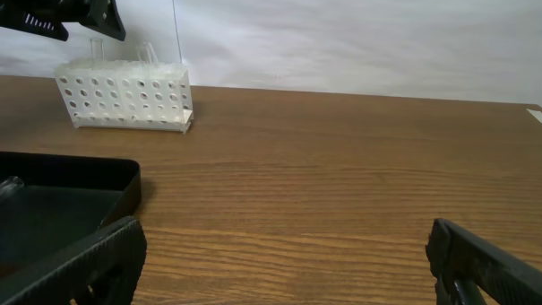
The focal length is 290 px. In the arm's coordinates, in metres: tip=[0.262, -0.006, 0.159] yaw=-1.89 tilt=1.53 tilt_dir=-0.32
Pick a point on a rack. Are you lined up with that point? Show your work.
Rack: at (125, 97)
Going straight down, the gripper lands: below the image
Offset right in the image ≈ -0.241 m
Offset up in the image ≈ 0.340 m
Image right, in the arm's axes = (cos(yaw), sin(yaw)) = (cos(-1.89), sin(-1.89)) = (-0.314, -0.949)
Image up, in the arm's axes = (-sin(yaw), cos(yaw)) = (0.949, -0.314)
Move = offset right × image right + offset up × image up = -0.241 × (-0.314, -0.949) + 0.340 × (0.949, -0.314) = (0.398, 0.122) m
Goal = tip + move = (0.262, -0.006) + (0.398, 0.122) = (0.660, 0.116) m
Length of the move = √(0.398² + 0.122²) = 0.416 m
Lined up (within 0.02 m)? 0.416 ≥ 0.02, so no
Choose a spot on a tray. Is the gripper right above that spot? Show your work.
Tray: at (63, 172)
Going straight down, the gripper lands: below the image
Offset right in the image ≈ -0.254 m
Offset up in the image ≈ 0.199 m
Image right, in the arm's axes = (cos(yaw), sin(yaw)) = (cos(-1.89), sin(-1.89)) = (-0.314, -0.949)
Image up, in the arm's axes = (-sin(yaw), cos(yaw)) = (0.949, -0.314)
Move = offset right × image right + offset up × image up = -0.254 × (-0.314, -0.949) + 0.199 × (0.949, -0.314) = (0.269, 0.179) m
Goal = tip + move = (0.262, -0.006) + (0.269, 0.179) = (0.531, 0.173) m
Length of the move = √(0.269² + 0.179²) = 0.323 m
Lined up (within 0.02 m)? 0.323 ≥ 0.02, so no
